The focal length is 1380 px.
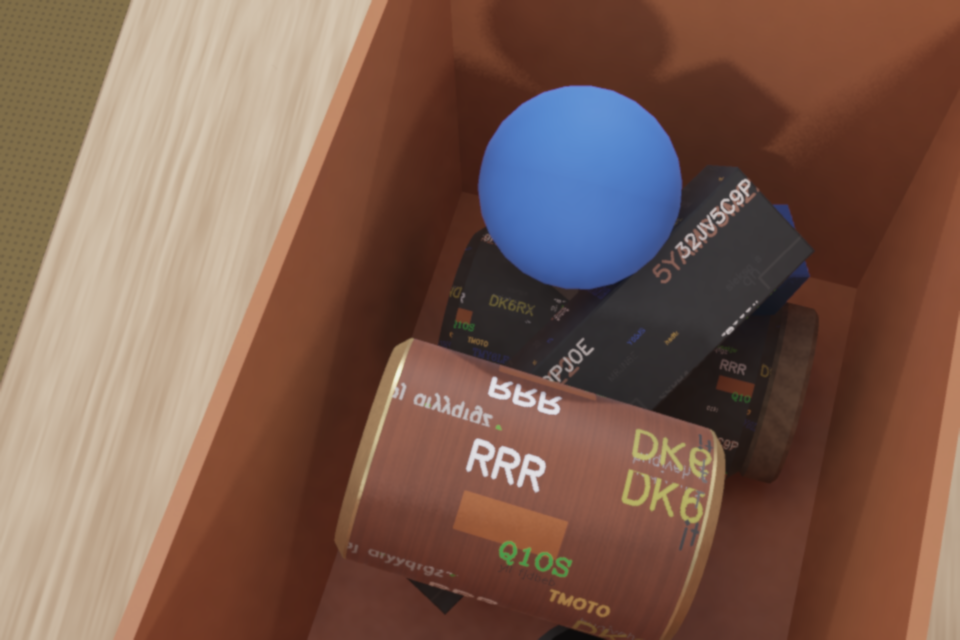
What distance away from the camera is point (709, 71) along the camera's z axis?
52.2 cm

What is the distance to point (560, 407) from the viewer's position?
1.396 feet

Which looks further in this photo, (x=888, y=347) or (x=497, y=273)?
(x=497, y=273)

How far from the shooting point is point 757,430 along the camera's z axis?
538 millimetres

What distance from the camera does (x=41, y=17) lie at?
1.638m

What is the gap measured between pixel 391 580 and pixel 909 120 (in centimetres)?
27.8

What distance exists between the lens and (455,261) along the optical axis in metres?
0.644

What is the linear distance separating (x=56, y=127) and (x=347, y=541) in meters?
1.265

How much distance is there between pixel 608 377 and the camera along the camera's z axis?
46.6 cm

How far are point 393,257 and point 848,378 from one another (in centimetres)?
20.1

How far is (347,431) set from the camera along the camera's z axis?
54.4cm

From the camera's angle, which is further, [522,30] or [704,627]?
[704,627]

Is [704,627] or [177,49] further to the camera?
[177,49]

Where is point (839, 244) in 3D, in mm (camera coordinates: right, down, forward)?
(158, -33, 604)

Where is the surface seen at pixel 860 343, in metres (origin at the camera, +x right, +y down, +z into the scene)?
(0.159, 0.010, 0.575)

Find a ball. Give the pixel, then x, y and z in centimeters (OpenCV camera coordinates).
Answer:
[580, 187], at (3.1, -4.1, 42.2)

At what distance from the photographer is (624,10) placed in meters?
0.504

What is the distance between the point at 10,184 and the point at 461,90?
1.090 metres
